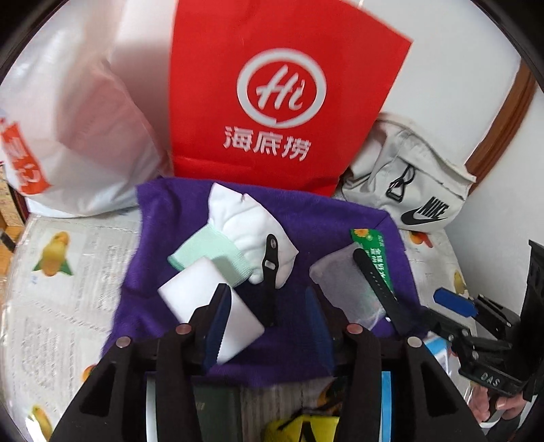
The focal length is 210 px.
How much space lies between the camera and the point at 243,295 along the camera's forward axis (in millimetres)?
201

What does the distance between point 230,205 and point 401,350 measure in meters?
0.184

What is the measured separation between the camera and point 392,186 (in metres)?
0.272

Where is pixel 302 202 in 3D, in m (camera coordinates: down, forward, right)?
(-0.044, 0.263, 0.043)

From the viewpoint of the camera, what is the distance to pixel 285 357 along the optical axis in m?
0.177

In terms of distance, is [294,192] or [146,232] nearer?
[146,232]

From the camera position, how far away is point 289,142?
21.3cm

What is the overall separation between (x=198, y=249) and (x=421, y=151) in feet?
1.079

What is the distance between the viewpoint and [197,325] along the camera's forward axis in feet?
0.263

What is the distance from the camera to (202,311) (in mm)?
90

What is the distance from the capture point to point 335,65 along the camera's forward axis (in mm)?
138

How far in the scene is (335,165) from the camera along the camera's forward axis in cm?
24.3

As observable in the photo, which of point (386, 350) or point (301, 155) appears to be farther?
point (301, 155)

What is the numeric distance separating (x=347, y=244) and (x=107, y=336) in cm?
31.1

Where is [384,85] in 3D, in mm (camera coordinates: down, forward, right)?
(-157, 150, 121)

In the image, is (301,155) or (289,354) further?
(301,155)

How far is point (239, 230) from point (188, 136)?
0.122 metres

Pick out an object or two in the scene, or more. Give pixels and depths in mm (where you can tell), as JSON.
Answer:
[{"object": "red paper bag", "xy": [282, 88], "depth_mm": 161}, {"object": "white sponge block", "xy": [201, 302]}, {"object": "clear pouch", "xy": [340, 282]}, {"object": "white plastic bag", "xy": [85, 129]}, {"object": "purple cloth", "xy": [190, 217], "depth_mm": 223}, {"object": "white sock", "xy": [245, 217], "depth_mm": 201}]
